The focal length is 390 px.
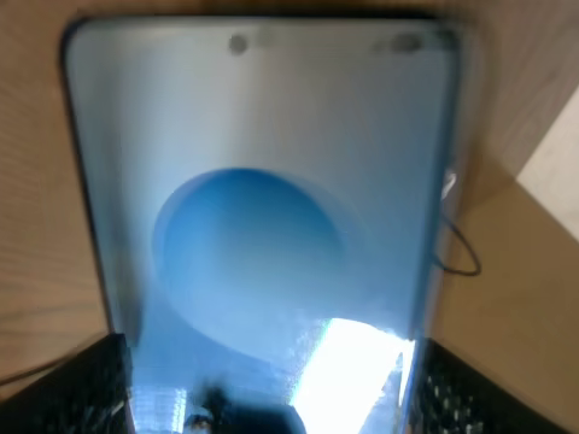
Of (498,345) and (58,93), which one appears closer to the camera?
(58,93)

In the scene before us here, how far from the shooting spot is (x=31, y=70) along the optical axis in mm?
135

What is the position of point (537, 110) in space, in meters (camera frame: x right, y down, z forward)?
(0.321, -0.139, 0.518)

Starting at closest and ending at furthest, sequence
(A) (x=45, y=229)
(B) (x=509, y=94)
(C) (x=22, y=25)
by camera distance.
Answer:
(C) (x=22, y=25) → (A) (x=45, y=229) → (B) (x=509, y=94)

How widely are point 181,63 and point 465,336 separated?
0.794m

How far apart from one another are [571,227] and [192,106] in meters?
0.838

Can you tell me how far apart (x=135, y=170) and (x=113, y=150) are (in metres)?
0.016

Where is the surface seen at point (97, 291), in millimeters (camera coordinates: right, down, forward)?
(-148, 57, 293)

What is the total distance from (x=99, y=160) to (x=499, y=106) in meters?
0.415

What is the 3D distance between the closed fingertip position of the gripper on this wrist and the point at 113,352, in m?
0.035

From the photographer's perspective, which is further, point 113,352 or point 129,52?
point 129,52

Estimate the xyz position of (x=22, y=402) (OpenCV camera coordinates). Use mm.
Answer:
(-42, 29, 59)

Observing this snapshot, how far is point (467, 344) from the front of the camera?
78.1 centimetres

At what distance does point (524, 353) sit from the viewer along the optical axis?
746 mm

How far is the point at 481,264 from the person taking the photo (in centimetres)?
81.5

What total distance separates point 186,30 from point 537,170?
2.589ft

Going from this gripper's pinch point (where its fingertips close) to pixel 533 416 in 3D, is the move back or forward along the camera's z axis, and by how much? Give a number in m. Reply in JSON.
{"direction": "back", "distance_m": 0.035}

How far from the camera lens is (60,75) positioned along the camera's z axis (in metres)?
0.142

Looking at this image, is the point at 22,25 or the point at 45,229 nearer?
the point at 22,25

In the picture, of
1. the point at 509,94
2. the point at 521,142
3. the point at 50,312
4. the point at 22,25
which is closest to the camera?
the point at 22,25

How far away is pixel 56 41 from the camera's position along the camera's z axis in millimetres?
132

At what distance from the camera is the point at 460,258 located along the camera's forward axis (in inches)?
32.77

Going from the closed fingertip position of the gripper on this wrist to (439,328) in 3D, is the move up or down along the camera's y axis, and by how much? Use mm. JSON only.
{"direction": "down", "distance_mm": 193}

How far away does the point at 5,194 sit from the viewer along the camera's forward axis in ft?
0.566

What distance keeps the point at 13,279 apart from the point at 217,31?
188mm

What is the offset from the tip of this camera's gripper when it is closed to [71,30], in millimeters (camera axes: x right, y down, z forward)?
(-70, -98, 36)

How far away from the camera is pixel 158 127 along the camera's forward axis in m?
0.185
